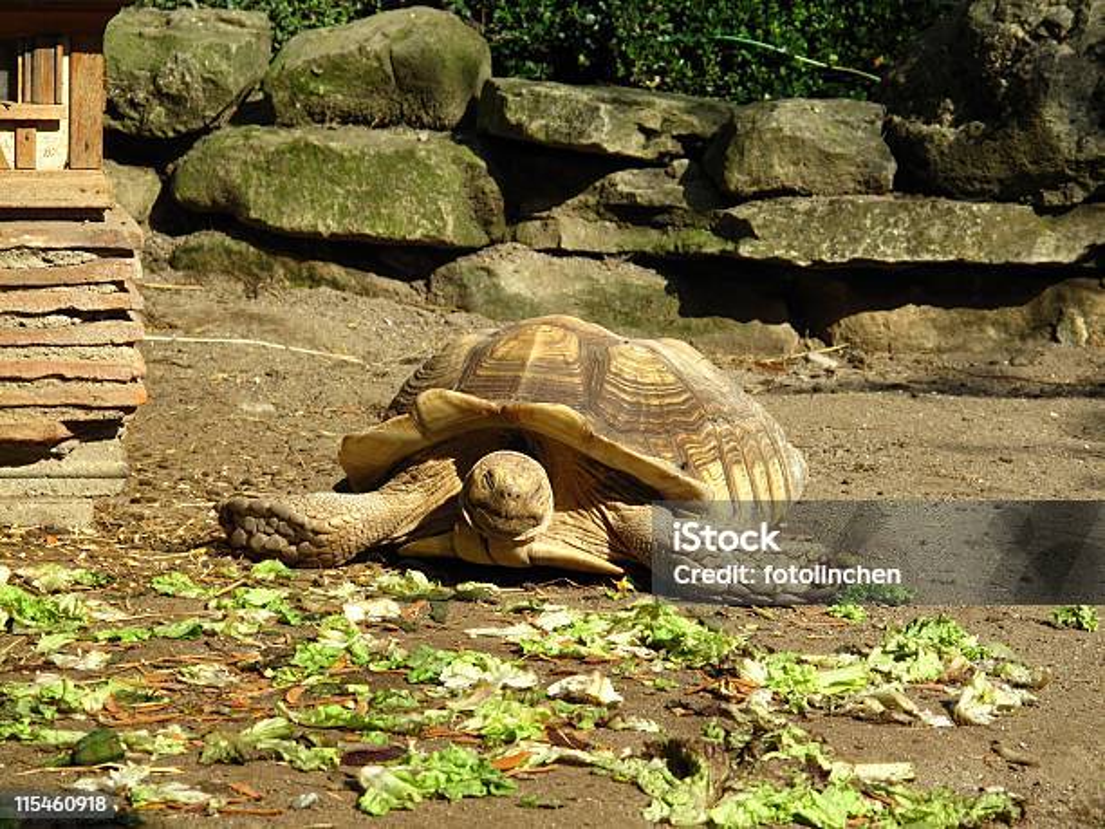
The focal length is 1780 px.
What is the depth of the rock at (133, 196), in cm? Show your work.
Endpoints: (141, 166), (141, 224)
Actual size ≈ 29.3 cm
Apparent size = 224 - 166 = 58 px
Distance = focal length * actual size / apparent size = 1780 * 29.3 / 58 = 899.2 cm
